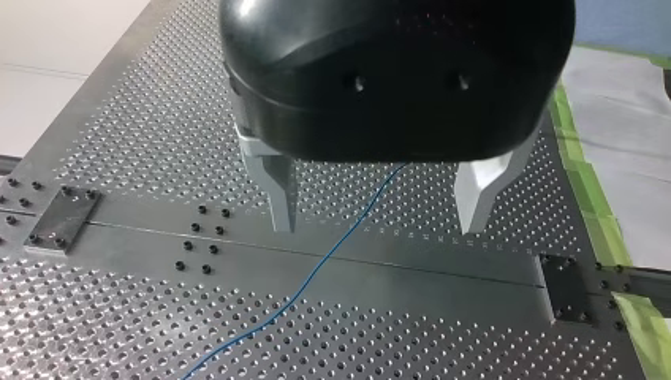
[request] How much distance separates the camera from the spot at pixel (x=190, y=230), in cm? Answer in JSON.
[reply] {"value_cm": 60.1}
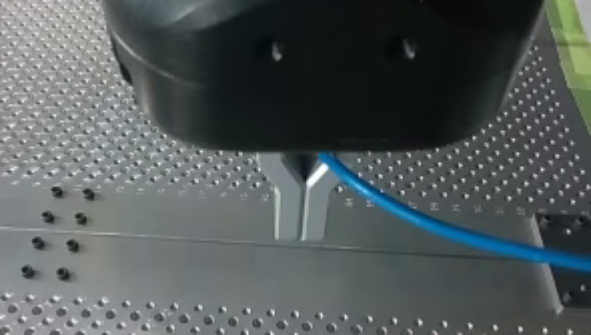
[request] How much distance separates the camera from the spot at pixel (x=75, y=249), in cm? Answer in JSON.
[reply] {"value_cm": 51.9}
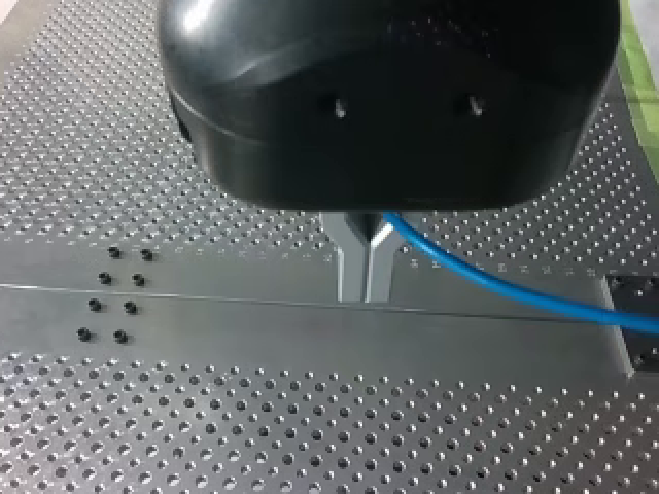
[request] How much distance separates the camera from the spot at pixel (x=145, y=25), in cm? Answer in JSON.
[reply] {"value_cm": 83.5}
